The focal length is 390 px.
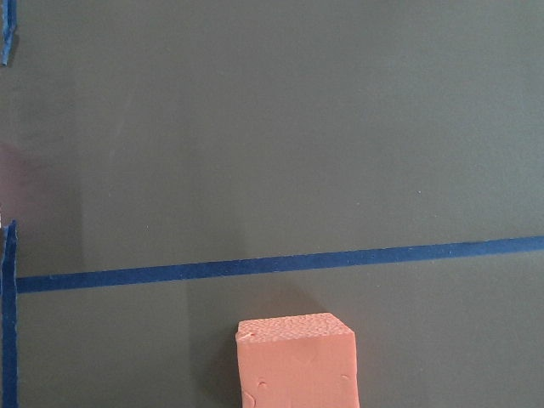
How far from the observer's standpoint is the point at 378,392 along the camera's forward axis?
250 mm

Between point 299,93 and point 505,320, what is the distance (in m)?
0.204

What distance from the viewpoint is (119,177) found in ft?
0.840

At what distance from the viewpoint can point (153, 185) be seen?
25.6 centimetres

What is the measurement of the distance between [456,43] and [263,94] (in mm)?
142

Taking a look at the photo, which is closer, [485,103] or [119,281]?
[119,281]

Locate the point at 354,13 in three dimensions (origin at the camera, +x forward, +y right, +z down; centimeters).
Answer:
(27.6, 5.7, -13.5)

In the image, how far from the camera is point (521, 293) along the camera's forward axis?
262 mm

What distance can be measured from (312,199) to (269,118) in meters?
0.062

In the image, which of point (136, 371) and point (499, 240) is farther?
point (499, 240)

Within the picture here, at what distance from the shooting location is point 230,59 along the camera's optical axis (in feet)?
0.878

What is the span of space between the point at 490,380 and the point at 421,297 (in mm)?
69

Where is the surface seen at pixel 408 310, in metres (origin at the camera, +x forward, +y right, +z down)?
(0.257, 0.089, 0.068)

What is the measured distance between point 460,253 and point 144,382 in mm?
219

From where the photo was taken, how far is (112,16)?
26.6 centimetres

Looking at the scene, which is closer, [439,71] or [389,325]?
[389,325]

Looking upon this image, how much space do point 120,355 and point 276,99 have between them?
0.630 ft

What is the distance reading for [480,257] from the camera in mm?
263

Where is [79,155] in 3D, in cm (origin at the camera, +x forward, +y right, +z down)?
(25.6, -12.5, -3.2)

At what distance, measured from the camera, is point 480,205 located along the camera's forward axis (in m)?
0.267

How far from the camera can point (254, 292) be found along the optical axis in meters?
0.252
